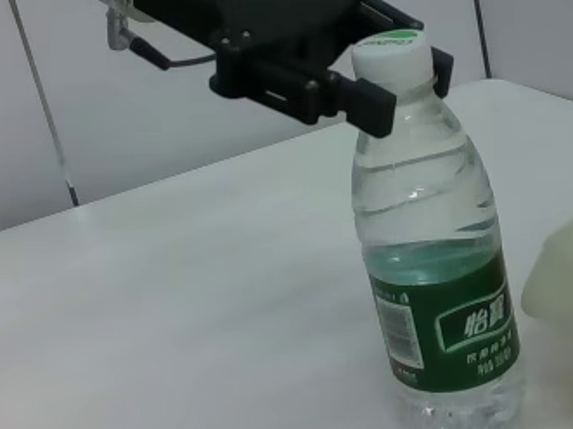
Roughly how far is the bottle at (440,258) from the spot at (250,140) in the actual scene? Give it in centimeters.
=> Roughly 53.8 centimeters.
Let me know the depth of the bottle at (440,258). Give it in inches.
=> 17.9 inches, roughly.
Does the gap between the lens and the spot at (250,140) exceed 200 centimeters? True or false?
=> False.
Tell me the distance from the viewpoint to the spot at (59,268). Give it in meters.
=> I'd say 0.792 meters.
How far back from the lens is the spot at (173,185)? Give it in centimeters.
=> Its depth is about 91.4 centimeters.
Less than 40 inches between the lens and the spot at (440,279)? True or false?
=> True.
